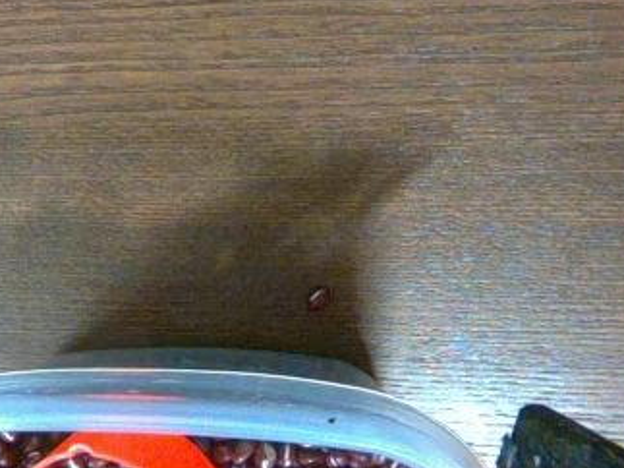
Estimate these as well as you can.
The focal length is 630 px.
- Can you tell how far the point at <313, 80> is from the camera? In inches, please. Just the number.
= 7.7
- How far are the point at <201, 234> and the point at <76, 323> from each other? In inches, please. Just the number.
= 2.2
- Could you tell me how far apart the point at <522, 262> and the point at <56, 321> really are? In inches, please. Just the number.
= 6.1
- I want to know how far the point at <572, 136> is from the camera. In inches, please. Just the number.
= 8.0
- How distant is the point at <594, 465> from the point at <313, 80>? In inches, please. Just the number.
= 5.5
